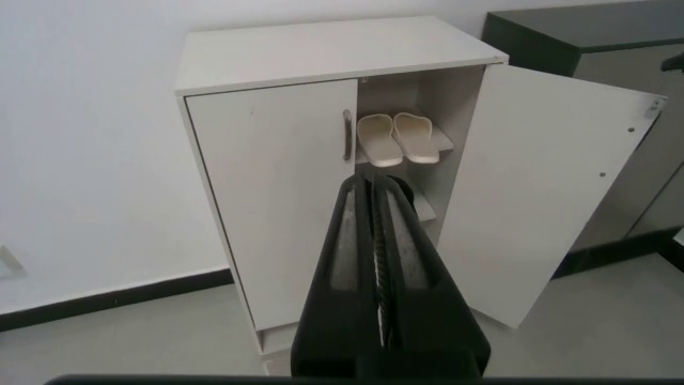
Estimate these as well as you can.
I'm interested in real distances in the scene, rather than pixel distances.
How much distance lies between the point at <250, 132> and the point at <497, 124>, point to point? No need to be exact. Write numbers in words.
Answer: Thirty-eight centimetres.
Could you estimate how far the point at <250, 132> is from the camera? No need to be exact. Write numbers in words.
Answer: Forty-six centimetres.
Tell me whether the point at <293, 227> is closer to the camera than the point at <42, 232>. Reply YES or NO.
Answer: YES.
